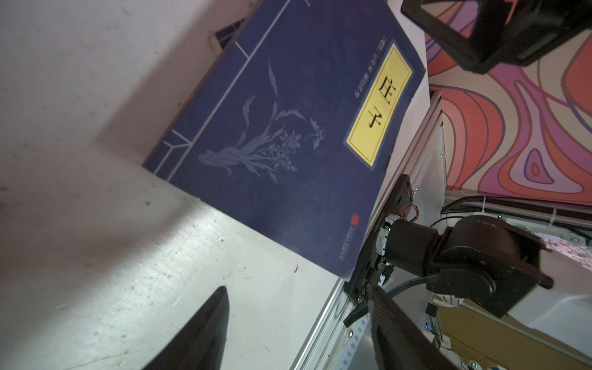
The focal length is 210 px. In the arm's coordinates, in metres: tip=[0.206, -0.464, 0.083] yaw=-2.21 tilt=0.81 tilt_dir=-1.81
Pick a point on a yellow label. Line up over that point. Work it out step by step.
Yellow label: pixel (373, 120)
Where the gripper would land: (229, 246)
Error right in the image ~ 0.112 m
Error up in the image ~ 0.083 m
Image right, in the arm's axes = (cos(yaw), sin(yaw)) = (cos(-2.21), sin(-2.21)) = (-0.597, -0.803)
Image up, in the arm's axes = (-sin(yaw), cos(yaw)) = (0.803, -0.597)
Move = error right * image right + error up * image up = 0.112 * (-0.597, -0.803) + 0.083 * (0.803, -0.597) = (0.000, -0.139) m
New position = tip + move = (0.206, -0.464) + (0.000, -0.139) = (0.206, -0.603) m
Distance to move = sqrt(0.000**2 + (-0.139)**2) = 0.139 m
Lined up to begin with (within 0.02 m)? 0.139 >= 0.02, so no
